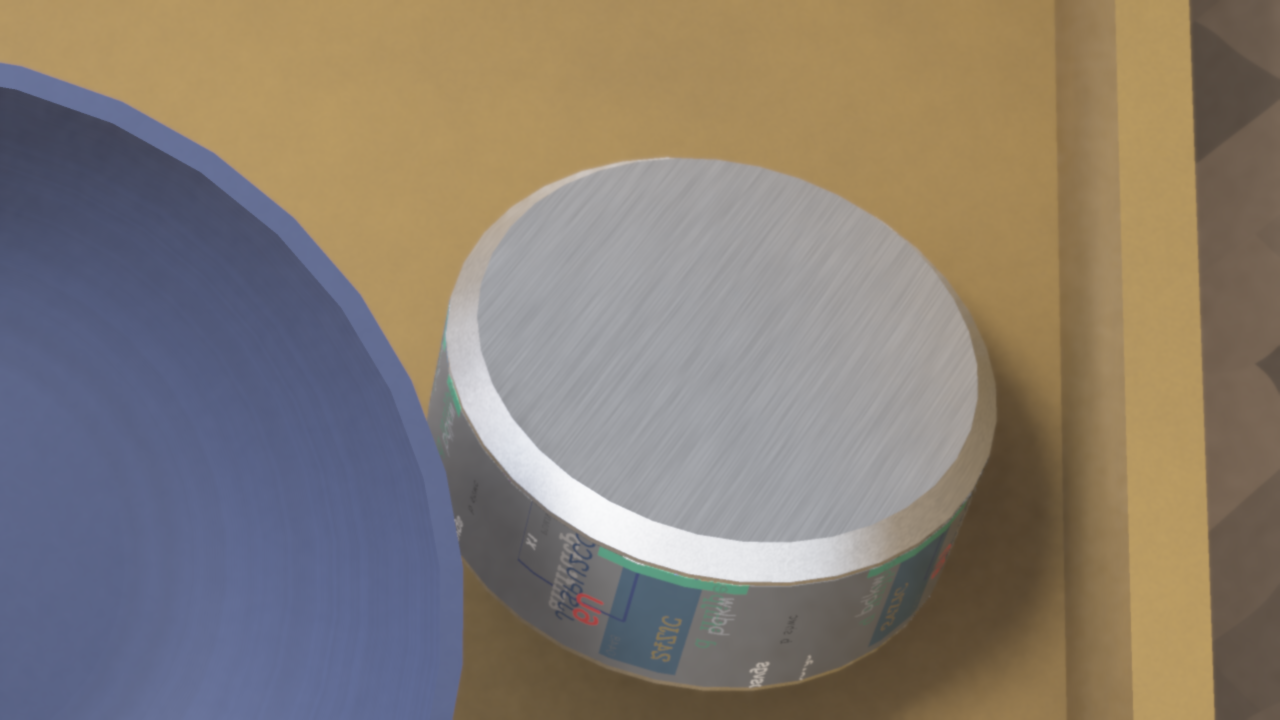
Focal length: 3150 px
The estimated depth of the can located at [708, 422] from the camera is 464mm.
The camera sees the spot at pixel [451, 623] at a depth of 414mm.
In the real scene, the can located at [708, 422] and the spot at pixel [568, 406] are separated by 21mm, point to point.
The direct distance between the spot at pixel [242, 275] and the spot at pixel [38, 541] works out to 54mm.
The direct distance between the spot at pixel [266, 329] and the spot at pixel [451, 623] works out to 47mm.
